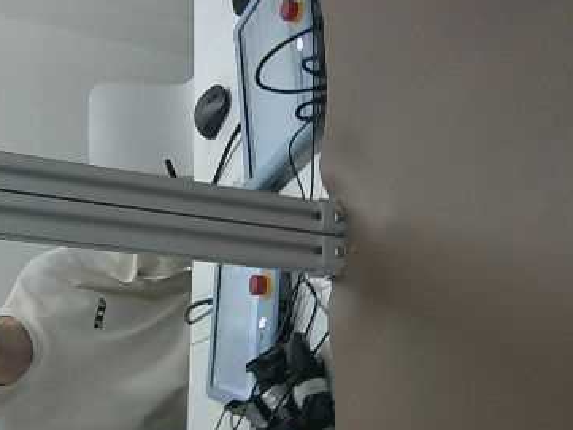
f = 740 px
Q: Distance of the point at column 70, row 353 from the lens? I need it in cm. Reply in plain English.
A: The camera is separated from the point at column 70, row 353 by 139.8 centimetres.
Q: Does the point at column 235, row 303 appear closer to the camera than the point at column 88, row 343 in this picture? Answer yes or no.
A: Yes
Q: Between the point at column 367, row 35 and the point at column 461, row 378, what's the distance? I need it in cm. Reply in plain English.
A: Measured point to point, the point at column 367, row 35 and the point at column 461, row 378 are 33.4 centimetres apart.
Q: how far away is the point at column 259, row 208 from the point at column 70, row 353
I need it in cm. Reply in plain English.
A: The distance separating the point at column 70, row 353 and the point at column 259, row 208 is roughly 88.7 centimetres.
